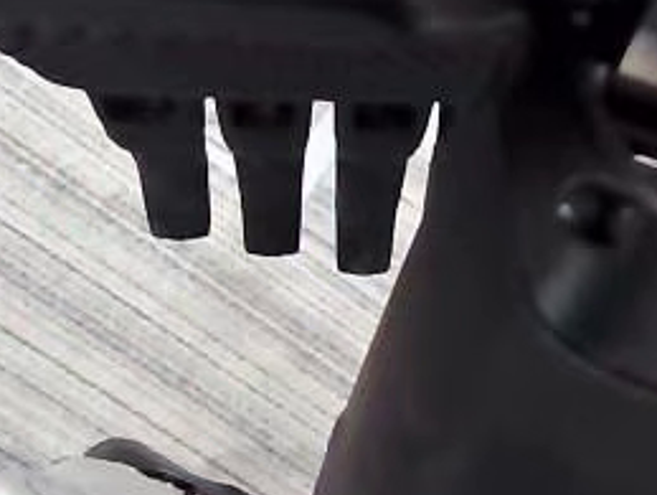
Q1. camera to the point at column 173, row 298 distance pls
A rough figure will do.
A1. I'd say 62 centimeters.

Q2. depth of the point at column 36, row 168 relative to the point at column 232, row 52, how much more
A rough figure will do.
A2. Roughly 55 centimeters farther from the camera.

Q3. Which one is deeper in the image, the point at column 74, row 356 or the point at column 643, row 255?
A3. It would be the point at column 74, row 356.

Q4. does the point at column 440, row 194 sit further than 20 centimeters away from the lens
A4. no

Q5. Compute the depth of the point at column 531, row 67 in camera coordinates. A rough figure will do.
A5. About 6 centimeters.

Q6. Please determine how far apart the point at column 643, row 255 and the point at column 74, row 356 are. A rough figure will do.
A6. I'd say 59 centimeters.

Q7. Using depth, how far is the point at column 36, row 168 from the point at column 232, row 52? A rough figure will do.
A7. approx 59 centimeters

